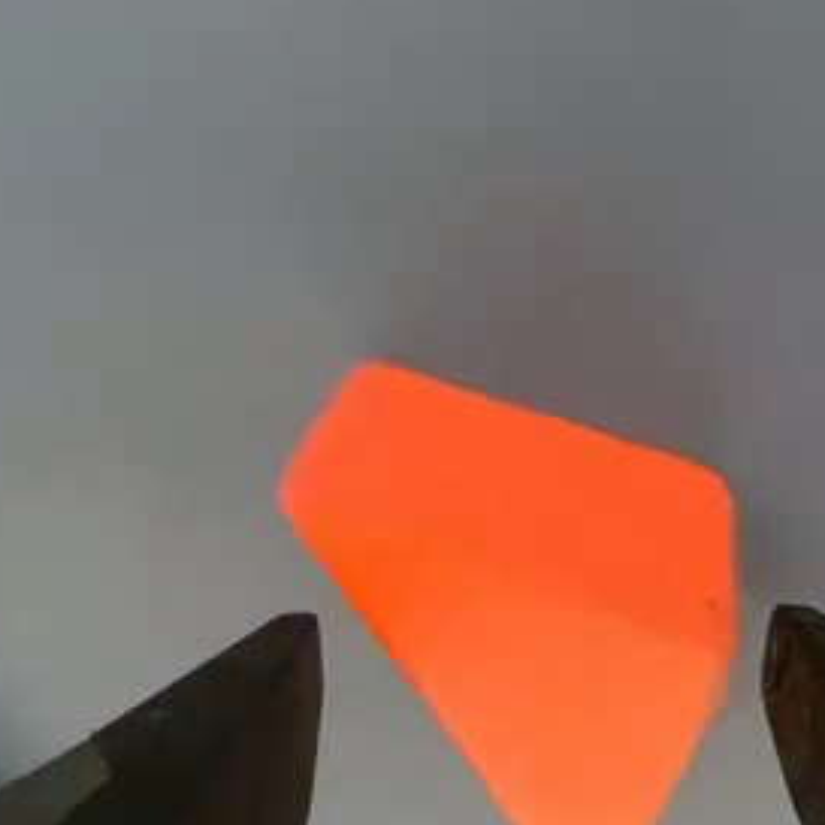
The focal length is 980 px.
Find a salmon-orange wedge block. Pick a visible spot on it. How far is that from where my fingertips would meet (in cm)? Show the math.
Where the fingertips would meet: pixel (536, 657), depth ≈ 11.0 cm
Salmon-orange wedge block: pixel (530, 614), depth ≈ 8.9 cm
Ahead = object depth - fingertip depth = 8.9 - 11.0 = -2.1 cm
Right of the fingertips ≈ -0.2 cm
Down from the fingertips ≈ -0.7 cm
Distance = √(ahead² + right² + down²) = √((-2.1)² + (-0.2)² + (-0.7)²) = 2.2 cm
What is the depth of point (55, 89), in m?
0.099
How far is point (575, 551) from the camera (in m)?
0.093
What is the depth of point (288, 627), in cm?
9.9
